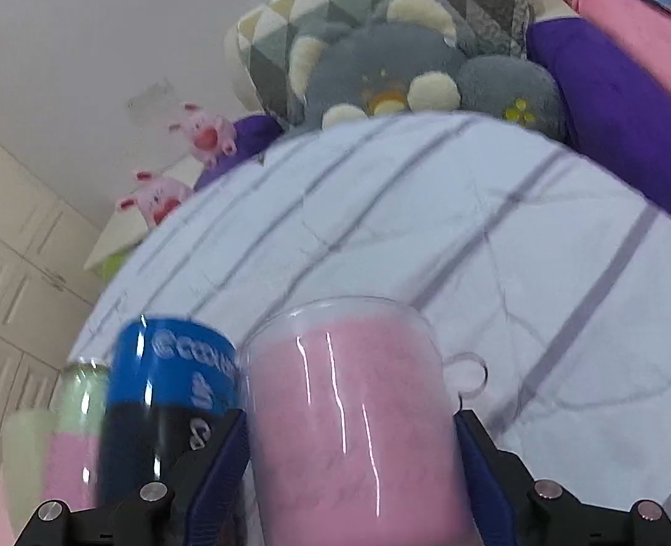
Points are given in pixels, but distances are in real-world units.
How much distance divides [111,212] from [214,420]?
190.2 cm

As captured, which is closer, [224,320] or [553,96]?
[224,320]

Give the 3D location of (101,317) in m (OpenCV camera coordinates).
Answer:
(-0.245, 0.039, 0.341)

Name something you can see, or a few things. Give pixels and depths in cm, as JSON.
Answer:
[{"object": "striped round table", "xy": [571, 269], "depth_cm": 12.9}]

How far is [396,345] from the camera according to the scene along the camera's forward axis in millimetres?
93

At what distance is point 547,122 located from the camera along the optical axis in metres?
0.485

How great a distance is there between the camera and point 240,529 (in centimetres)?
13.4

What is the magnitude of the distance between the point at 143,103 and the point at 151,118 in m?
0.071

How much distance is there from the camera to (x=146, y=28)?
2.931ft

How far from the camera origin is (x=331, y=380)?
8.7cm

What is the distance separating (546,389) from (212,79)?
4.089 ft

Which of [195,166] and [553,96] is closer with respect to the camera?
[553,96]

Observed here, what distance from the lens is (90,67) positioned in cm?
99.7

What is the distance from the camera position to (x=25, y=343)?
51.71 inches

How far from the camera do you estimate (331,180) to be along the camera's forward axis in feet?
0.806

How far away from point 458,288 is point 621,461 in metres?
0.093

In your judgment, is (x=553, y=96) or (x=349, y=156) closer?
(x=349, y=156)

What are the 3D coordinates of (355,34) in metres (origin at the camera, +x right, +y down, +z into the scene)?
(0.034, -0.464, 0.629)
